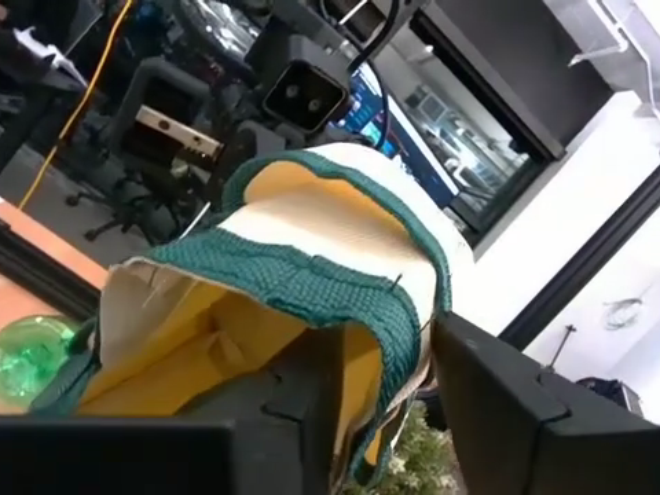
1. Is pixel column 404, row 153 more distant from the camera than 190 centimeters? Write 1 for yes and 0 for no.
0
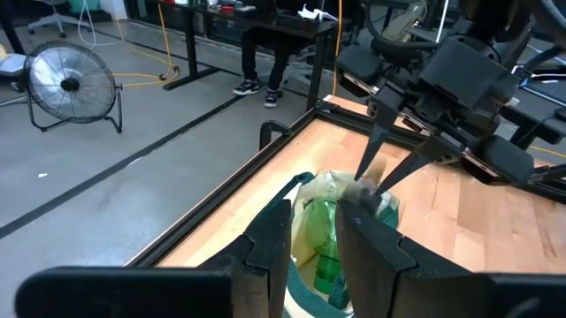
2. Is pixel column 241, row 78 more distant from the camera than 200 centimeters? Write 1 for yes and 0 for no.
1
